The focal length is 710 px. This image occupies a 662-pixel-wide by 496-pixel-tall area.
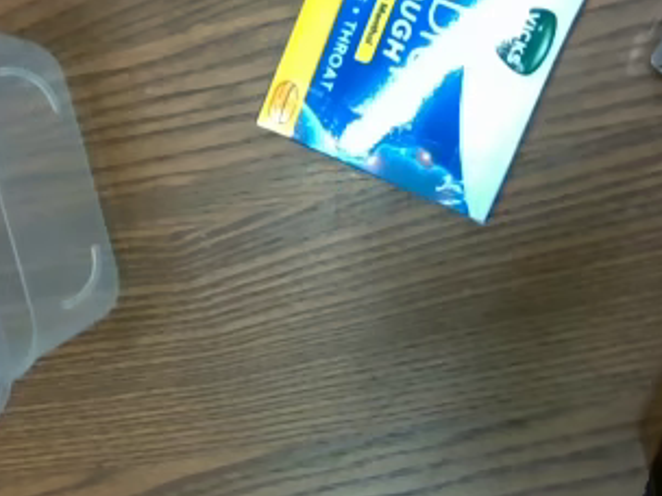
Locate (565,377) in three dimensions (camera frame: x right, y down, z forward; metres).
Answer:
(0.082, 0.046, 0.254)

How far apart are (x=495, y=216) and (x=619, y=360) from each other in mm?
65

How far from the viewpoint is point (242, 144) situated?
262 mm

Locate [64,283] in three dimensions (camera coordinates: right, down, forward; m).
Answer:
(-0.091, 0.012, 0.236)

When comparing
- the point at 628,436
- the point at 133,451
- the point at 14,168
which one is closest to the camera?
the point at 14,168

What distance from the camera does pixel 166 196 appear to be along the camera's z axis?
271 millimetres

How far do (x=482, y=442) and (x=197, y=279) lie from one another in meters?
0.123

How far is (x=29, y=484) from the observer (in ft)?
0.995

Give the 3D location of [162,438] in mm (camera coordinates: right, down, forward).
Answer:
(-69, 78, 287)

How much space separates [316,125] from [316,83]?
1.3 centimetres

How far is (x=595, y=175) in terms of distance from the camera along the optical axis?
241 mm

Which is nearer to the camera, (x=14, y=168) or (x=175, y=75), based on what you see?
(x=14, y=168)

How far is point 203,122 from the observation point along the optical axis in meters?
0.263

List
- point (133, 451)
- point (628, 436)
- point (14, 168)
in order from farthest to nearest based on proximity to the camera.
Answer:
point (133, 451)
point (628, 436)
point (14, 168)

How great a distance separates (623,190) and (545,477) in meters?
0.106

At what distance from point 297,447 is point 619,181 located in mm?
153

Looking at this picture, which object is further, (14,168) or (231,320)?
(231,320)

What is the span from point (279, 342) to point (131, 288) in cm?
6.4

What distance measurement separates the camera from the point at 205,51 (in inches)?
10.18

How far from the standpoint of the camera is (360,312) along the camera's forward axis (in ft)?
0.865

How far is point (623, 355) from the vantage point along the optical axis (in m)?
0.249

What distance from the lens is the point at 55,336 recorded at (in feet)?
0.739
